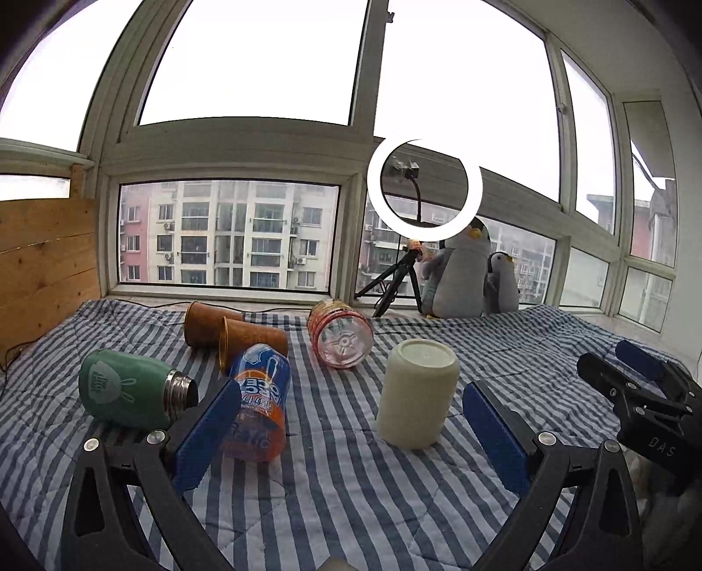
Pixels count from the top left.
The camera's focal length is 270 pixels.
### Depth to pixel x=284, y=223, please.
It's roughly 666 mm from the lens.

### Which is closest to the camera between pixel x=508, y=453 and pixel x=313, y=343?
Going with pixel x=508, y=453.

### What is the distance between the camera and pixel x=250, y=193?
Somewhere near 619 mm.

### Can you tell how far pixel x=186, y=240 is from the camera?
About 612 mm.

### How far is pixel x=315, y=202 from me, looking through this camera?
667 mm or so.

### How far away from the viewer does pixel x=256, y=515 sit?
Somewhere near 142 mm.

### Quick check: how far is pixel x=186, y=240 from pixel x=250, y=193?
I get 217 mm.

